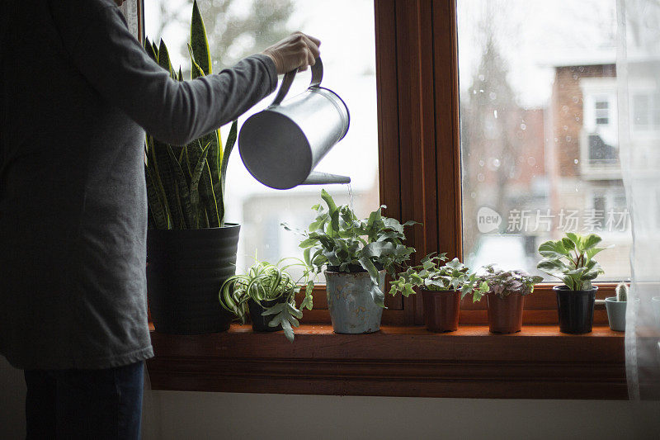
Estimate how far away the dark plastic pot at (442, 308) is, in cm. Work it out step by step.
Opposite edges: (440, 290), (440, 333)
Physical size ~ 10.1 cm
Size in pixels = 333 - 290 = 43 px
Focal length ~ 560 px
Depth = focal length * physical size / size in pixels = 560 * 10.1 / 43 = 131.5 cm
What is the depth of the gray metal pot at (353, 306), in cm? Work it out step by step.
Opposite edges: (354, 273), (354, 334)
Physical size ~ 14.7 cm
Size in pixels = 334 - 273 = 61 px
Depth = focal length * physical size / size in pixels = 560 * 14.7 / 61 = 135.0 cm
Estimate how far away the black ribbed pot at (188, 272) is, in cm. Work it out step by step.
Opposite edges: (192, 229), (192, 334)
Physical size ~ 25.6 cm
Size in pixels = 334 - 229 = 105 px
Depth = focal length * physical size / size in pixels = 560 * 25.6 / 105 = 136.5 cm
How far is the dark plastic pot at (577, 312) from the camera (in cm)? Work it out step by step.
Opposite edges: (567, 286), (567, 334)
Physical size ~ 11.0 cm
Size in pixels = 334 - 286 = 48 px
Depth = focal length * physical size / size in pixels = 560 * 11.0 / 48 = 128.3 cm
